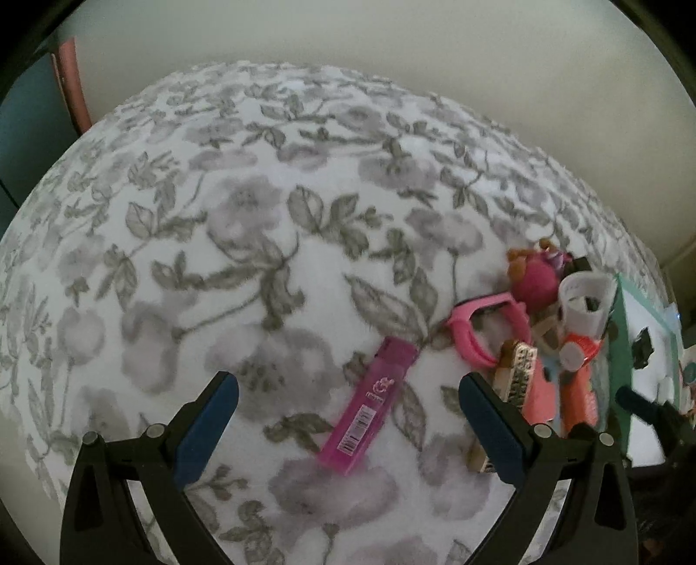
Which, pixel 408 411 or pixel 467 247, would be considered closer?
pixel 408 411

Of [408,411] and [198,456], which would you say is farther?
[408,411]

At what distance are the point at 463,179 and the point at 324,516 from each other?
28.4cm

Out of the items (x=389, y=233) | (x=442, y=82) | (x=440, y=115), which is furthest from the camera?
(x=442, y=82)

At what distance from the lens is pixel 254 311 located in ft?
0.487

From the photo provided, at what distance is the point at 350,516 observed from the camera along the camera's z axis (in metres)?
0.107

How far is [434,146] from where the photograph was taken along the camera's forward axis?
0.814 feet

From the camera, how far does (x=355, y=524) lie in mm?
105

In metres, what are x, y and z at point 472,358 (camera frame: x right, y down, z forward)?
(0.075, 0.036, 0.146)

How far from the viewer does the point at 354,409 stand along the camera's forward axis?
0.411 feet

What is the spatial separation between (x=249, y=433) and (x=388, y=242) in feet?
0.486

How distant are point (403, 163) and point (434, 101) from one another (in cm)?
23.3

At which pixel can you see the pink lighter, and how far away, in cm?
[368,411], 12.4 cm

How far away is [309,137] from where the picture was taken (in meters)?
0.228

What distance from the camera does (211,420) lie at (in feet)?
0.258

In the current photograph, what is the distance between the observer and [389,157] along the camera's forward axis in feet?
0.700

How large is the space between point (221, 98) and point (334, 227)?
0.968 feet

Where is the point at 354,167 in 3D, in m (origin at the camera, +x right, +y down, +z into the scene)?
(0.007, -0.110, 0.205)
